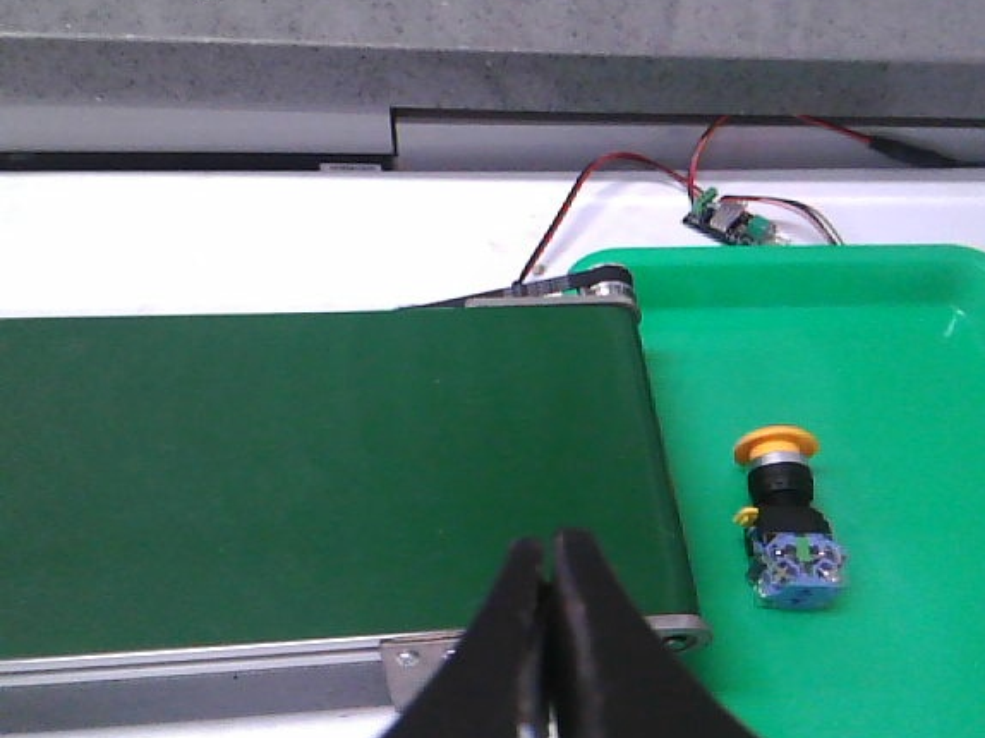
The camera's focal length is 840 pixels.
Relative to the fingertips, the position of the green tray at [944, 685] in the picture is lower.
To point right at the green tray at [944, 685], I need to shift 16.0 cm to the right and 17.3 cm down.
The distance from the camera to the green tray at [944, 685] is 34.9 cm.
